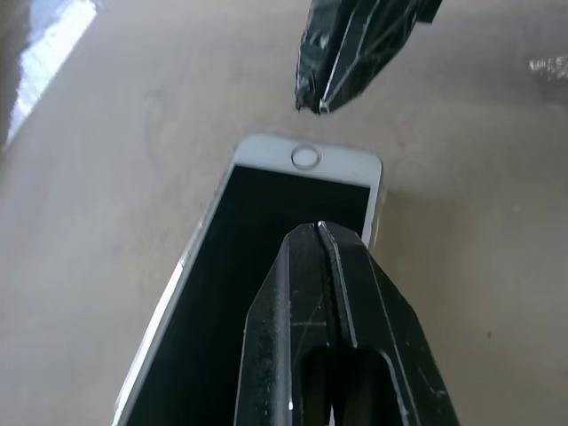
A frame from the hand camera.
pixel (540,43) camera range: 17.1 cm
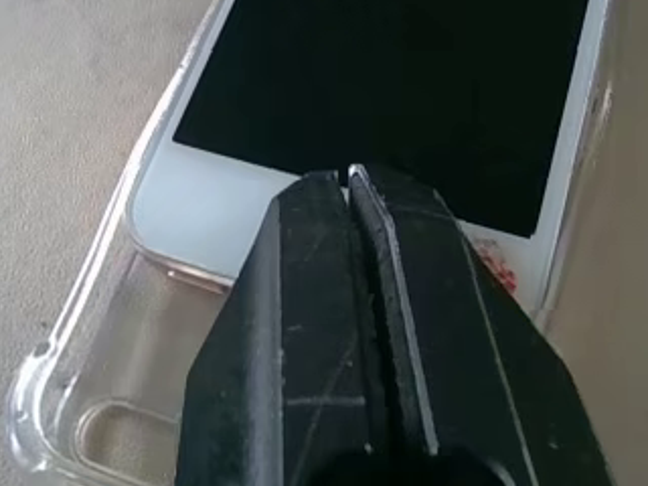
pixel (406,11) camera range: 11.5 cm
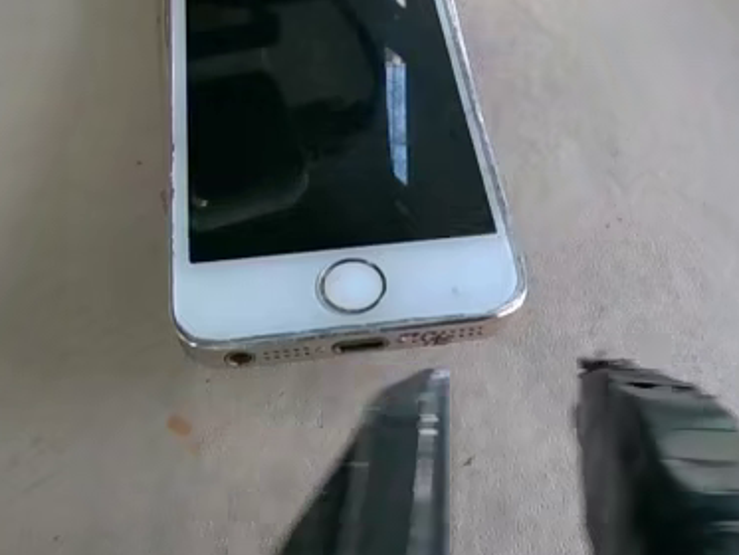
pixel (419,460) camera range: 7.7 cm
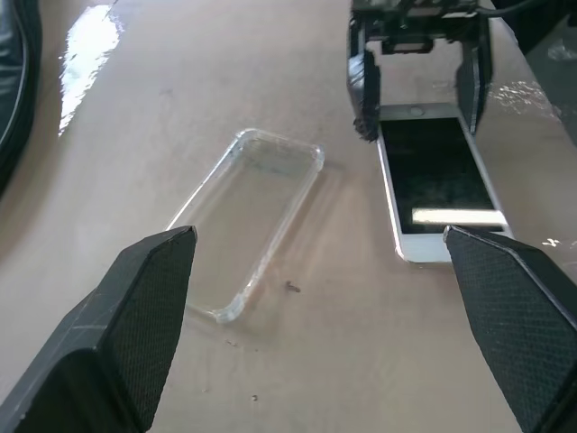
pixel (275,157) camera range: 23.2 cm
